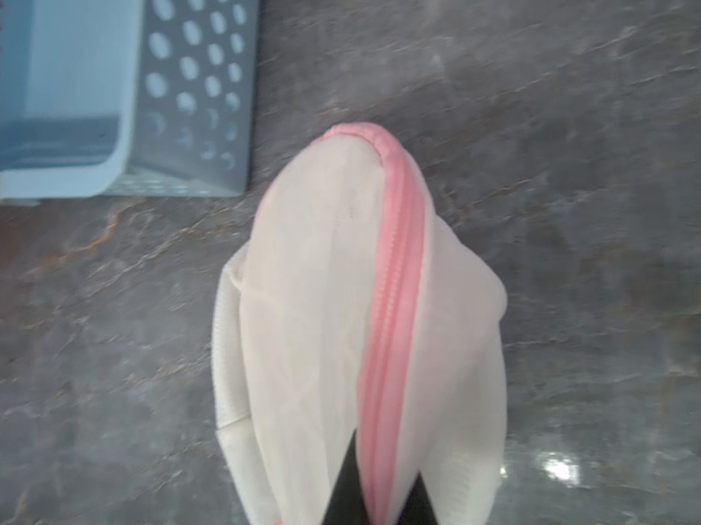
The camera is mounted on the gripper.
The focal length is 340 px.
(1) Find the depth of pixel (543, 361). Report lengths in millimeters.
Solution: 157 millimeters.
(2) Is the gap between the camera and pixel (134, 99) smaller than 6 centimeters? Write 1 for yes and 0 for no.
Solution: 0
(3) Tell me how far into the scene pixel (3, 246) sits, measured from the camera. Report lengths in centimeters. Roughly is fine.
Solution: 27 centimeters.
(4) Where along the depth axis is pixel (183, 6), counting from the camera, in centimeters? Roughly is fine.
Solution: 15 centimeters.
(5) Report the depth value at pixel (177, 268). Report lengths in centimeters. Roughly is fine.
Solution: 22 centimeters.
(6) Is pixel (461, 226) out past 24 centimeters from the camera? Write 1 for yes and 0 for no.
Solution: 0
